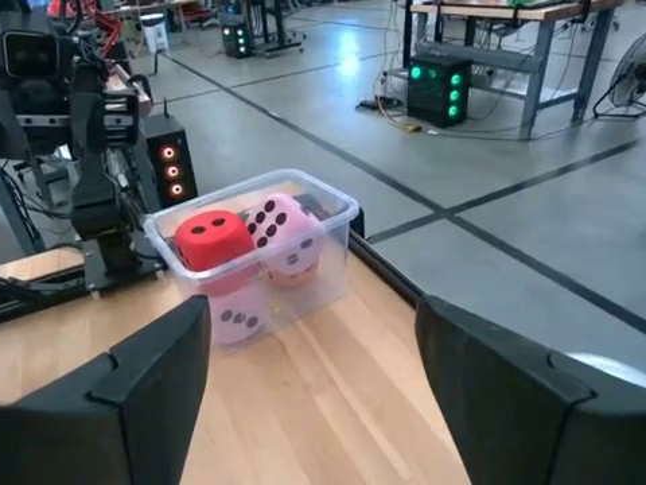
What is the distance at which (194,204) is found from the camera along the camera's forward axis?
2.036 feet

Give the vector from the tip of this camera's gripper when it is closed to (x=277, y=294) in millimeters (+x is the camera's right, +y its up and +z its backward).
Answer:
(-60, -51, -467)

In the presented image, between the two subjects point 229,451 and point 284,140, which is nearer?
point 229,451

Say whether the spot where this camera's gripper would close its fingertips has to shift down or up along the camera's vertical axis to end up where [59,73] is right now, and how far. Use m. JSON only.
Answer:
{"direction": "up", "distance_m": 0.174}

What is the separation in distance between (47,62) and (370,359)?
0.474m

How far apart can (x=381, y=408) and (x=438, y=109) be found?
3.504 metres

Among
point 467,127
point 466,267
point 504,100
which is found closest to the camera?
point 466,267

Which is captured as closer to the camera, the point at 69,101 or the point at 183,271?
the point at 69,101

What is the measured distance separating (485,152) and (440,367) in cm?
332.2

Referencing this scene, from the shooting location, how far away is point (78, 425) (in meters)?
0.046

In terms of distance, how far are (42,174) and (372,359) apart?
2.994 metres

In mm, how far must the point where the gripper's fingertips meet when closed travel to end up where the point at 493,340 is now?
42

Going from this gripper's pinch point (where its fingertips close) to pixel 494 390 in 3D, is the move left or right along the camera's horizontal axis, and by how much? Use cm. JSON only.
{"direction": "right", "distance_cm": 3.0}

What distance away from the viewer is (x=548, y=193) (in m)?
2.647

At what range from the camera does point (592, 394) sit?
65 millimetres

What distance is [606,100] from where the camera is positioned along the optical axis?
3.725 m

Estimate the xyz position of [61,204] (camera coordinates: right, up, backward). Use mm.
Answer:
(-1597, 234, -2505)

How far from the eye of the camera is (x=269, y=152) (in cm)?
339.1

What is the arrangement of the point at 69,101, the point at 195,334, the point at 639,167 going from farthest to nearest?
the point at 639,167 → the point at 69,101 → the point at 195,334

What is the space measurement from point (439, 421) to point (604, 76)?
4.353 m

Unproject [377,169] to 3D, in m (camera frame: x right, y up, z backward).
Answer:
(0.366, 0.504, -3.055)

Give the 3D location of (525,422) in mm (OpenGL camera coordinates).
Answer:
(31, -28, -71)

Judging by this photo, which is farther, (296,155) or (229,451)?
(296,155)

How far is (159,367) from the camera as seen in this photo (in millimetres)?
68

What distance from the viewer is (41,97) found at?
0.360 metres

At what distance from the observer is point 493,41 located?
3.828 metres

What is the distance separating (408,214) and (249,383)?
2.090 metres
